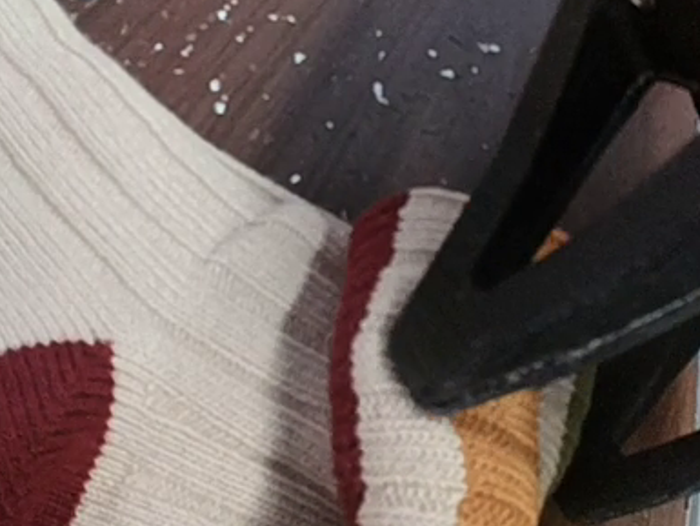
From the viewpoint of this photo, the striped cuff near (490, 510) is 2.7 in away.
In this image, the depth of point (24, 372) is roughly 3.3 in.
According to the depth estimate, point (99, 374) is 3.5 in from the camera.
